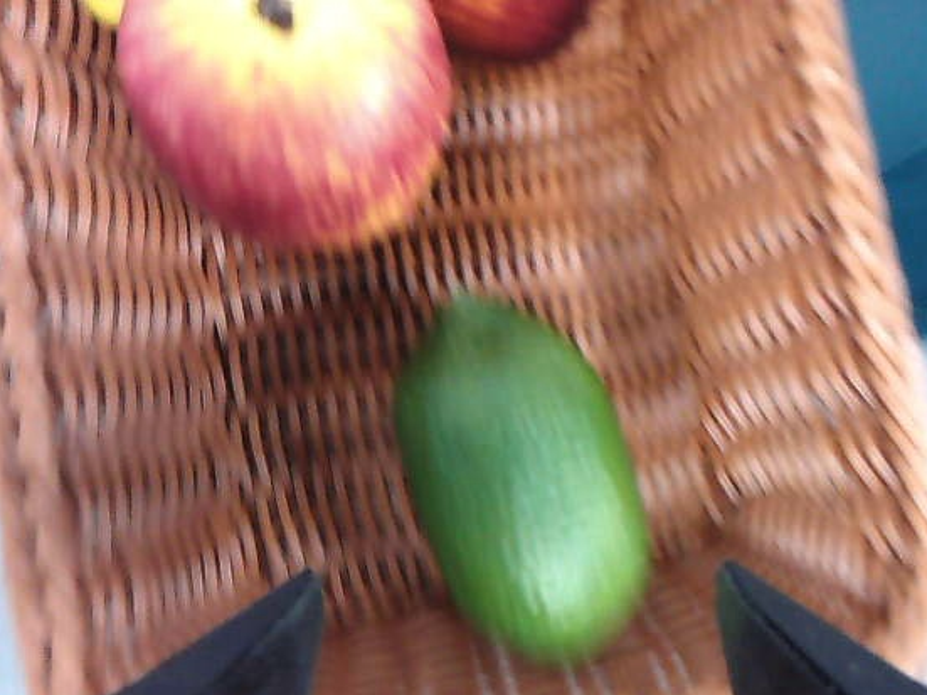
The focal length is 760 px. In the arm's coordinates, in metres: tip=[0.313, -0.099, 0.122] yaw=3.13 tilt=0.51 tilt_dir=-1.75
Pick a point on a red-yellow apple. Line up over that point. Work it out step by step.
Red-yellow apple: pixel (283, 111)
Spot straight below the gripper: (510, 571)
Error right in the picture ≈ -0.046 m
Error up in the picture ≈ 0.091 m
Picture right, in the arm's axes = (cos(yaw), sin(yaw)) = (cos(3.13), sin(3.13)) = (-1.000, 0.012)
Picture up, in the arm's axes = (-sin(yaw), cos(yaw)) = (-0.012, -1.000)
Move = error right × picture right + error up × picture up = -0.046 × (-1.000, 0.012) + 0.091 × (-0.012, -1.000) = (0.045, -0.092) m
Goal = tip + move = (0.313, -0.099) + (0.045, -0.092) = (0.358, -0.191) m
Length of the move = √(0.045² + (-0.092)²) = 0.102 m
Lined up before the move (within 0.02 m)? 0.102 ≥ 0.02, so no
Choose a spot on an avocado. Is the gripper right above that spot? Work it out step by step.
Avocado: pixel (520, 478)
Spot straight below the gripper: (510, 571)
Error right in the picture ≈ 0.002 m
Error up in the picture ≈ 0.020 m
Picture right, in the arm's axes = (cos(yaw), sin(yaw)) = (cos(3.13), sin(3.13)) = (-1.000, 0.012)
Picture up, in the arm's axes = (-sin(yaw), cos(yaw)) = (-0.012, -1.000)
Move = error right × picture right + error up × picture up = 0.002 × (-1.000, 0.012) + 0.020 × (-0.012, -1.000) = (-0.002, -0.020) m
Goal = tip + move = (0.313, -0.099) + (-0.002, -0.020) = (0.311, -0.119) m
Length of the move = √((-0.002)² + (-0.020)²) = 0.02010 m
Lined up (within 0.02 m)? 0.02010 ≥ 0.02, so no
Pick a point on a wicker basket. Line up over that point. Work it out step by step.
Wicker basket: pixel (764, 339)
Spot straight below the gripper: (510, 571)
Error right in the picture ≈ 0.066 m
Error up in the picture ≈ 0.057 m
Picture right, in the arm's axes = (cos(yaw), sin(yaw)) = (cos(3.13), sin(3.13)) = (-1.000, 0.012)
Picture up, in the arm's axes = (-sin(yaw), cos(yaw)) = (-0.012, -1.000)
Move = error right × picture right + error up × picture up = 0.066 × (-1.000, 0.012) + 0.057 × (-0.012, -1.000) = (-0.067, -0.056) m
Goal = tip + move = (0.313, -0.099) + (-0.067, -0.056) = (0.246, -0.155) m
Length of the move = √((-0.067)² + (-0.056)²) = 0.087 m
Lined up before the move (within 0.02 m)? 0.087 ≥ 0.02, so no
